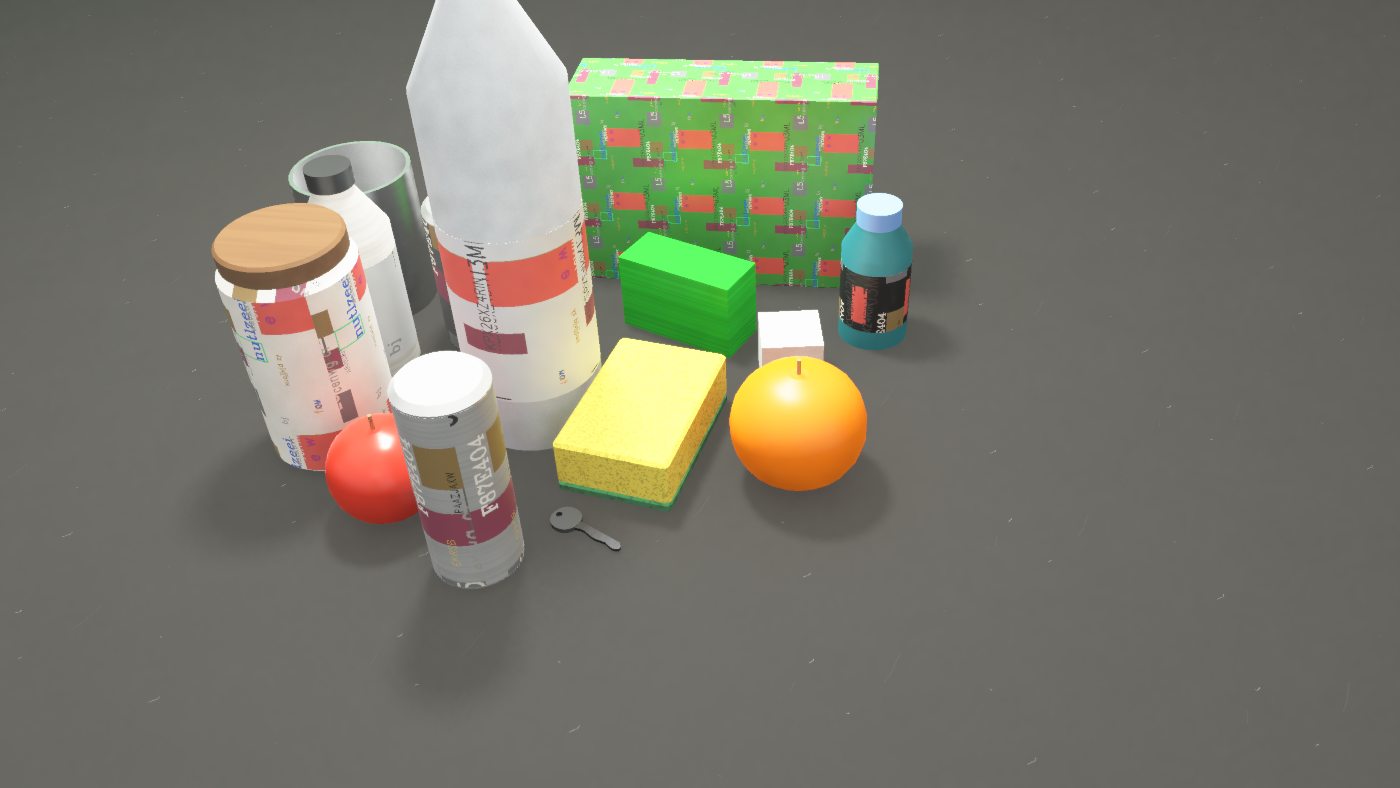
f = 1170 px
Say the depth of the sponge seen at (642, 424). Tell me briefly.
71.1 centimetres or so.
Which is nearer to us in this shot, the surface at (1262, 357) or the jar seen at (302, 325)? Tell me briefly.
The jar seen at (302, 325), it seems.
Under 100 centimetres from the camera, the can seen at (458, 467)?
Yes
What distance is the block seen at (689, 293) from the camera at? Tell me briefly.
Somewhere near 80.7 centimetres.
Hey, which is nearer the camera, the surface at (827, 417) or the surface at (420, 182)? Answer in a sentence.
The surface at (827, 417) is nearer the lens.
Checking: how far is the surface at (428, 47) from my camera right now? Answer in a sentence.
The camera is 61.3 centimetres from the surface at (428, 47).
